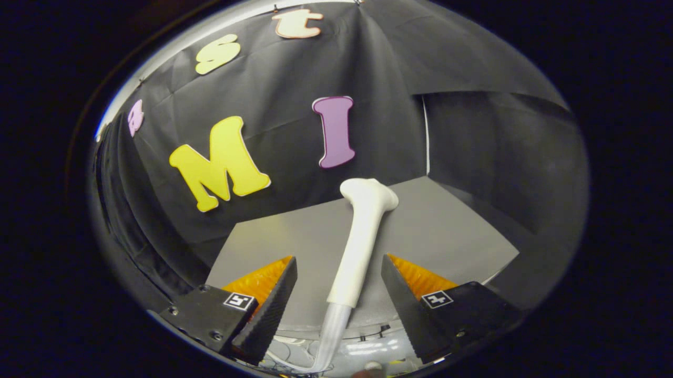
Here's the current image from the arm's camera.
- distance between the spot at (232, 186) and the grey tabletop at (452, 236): 26.7 in
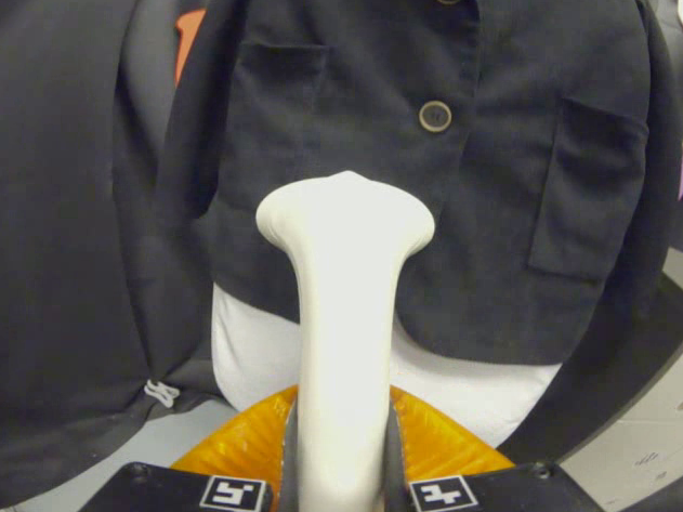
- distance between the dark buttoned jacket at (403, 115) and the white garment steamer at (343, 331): 7.1 in
